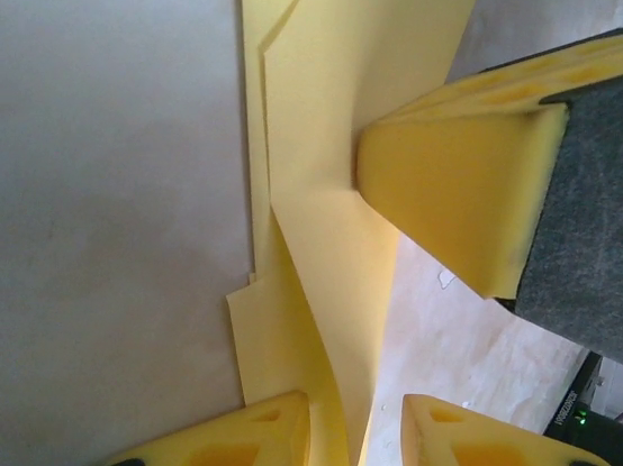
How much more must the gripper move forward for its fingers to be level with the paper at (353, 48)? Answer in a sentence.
The paper at (353, 48) lies ahead of the gripper tips, along the gripper axis, by 0.9 in.
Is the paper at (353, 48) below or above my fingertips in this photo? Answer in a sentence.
In the photo, the paper at (353, 48) is above the fingertips.
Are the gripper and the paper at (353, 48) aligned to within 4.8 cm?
Nope
